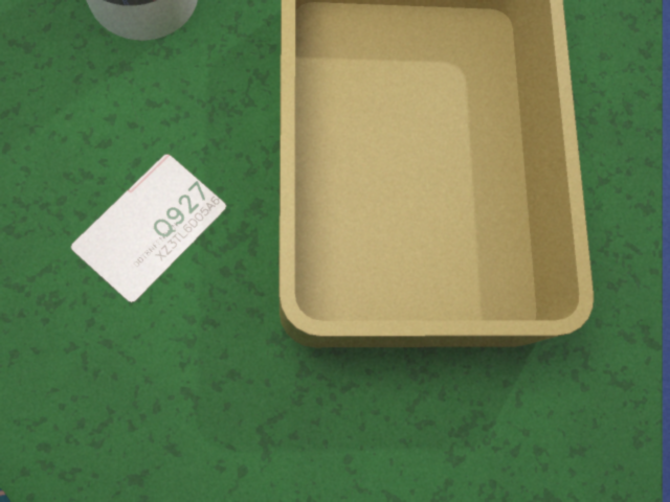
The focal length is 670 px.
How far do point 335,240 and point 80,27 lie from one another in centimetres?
22.8

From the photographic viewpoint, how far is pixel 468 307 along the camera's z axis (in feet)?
1.408

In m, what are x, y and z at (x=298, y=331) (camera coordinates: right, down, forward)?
(-0.020, 0.043, 0.362)

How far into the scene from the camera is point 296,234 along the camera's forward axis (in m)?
0.431

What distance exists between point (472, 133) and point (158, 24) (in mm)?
224

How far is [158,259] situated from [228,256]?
0.144ft

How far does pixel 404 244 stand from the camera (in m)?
0.436

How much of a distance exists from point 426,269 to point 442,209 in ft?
0.139

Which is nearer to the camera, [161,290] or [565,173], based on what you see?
[565,173]

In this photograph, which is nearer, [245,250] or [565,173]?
[565,173]

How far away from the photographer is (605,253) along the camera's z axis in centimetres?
44.9

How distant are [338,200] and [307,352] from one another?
0.333 ft

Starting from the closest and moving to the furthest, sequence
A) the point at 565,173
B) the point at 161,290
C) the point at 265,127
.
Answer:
1. the point at 565,173
2. the point at 161,290
3. the point at 265,127

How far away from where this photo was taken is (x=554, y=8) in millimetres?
413

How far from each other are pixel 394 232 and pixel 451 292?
54 mm

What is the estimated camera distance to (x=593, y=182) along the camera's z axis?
0.461m

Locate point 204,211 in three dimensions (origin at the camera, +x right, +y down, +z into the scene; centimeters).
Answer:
(-8.4, -2.5, 43.2)

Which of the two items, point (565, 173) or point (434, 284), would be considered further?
point (434, 284)

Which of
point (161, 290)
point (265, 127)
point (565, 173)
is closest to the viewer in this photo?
point (565, 173)

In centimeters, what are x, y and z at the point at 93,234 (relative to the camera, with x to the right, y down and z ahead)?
(-15.3, -1.0, 42.2)

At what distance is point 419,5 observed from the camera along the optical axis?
47.7cm

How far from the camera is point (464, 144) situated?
0.456 metres

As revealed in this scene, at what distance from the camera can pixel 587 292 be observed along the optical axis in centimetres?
37.2
